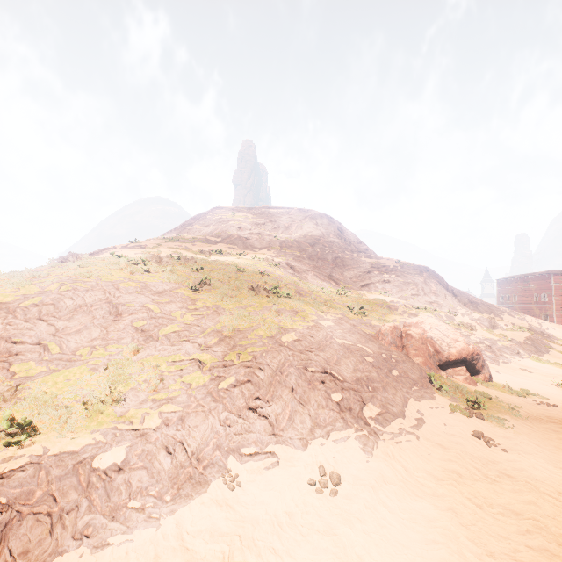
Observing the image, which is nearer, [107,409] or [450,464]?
[107,409]

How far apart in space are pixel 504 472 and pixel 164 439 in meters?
8.25

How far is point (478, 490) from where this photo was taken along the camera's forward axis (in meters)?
6.30

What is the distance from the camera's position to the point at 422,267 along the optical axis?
130 ft

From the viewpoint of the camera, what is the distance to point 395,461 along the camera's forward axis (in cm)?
685

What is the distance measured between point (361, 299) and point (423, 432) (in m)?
13.5

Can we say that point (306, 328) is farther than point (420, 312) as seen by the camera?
No

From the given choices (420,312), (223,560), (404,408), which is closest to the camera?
(223,560)

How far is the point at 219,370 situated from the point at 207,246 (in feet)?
78.2

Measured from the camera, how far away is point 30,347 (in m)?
7.82

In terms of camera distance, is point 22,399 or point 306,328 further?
point 306,328

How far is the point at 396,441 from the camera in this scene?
7547mm

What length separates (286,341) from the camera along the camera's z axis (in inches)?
400

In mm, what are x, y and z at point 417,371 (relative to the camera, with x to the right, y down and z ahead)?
(5797, 3821, 11930)

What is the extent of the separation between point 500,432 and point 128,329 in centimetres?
1245

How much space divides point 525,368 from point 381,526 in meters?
19.1

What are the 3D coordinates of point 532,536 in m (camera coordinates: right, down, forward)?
(4.61, 4.69, 5.15)

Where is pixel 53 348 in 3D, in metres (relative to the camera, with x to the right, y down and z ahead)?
(-6.49, 1.91, 8.01)

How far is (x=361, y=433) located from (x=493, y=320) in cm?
2838

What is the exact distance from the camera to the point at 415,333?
13602mm

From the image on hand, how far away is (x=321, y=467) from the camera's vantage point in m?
6.27

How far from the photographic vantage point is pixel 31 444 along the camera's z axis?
5.20m

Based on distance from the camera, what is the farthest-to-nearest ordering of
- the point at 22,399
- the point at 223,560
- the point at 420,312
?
the point at 420,312 > the point at 22,399 > the point at 223,560
